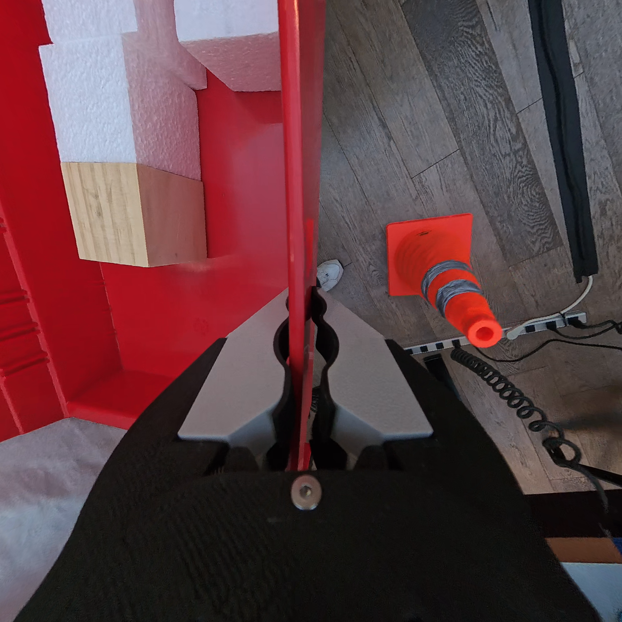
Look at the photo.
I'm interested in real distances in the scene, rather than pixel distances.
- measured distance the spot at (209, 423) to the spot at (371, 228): 108.9cm
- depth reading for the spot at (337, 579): 4.0cm
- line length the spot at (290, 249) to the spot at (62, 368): 22.2cm
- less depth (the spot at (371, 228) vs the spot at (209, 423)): the spot at (209, 423)
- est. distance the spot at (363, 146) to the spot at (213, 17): 101.0cm
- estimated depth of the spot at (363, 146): 96.1cm
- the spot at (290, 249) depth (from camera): 9.2cm
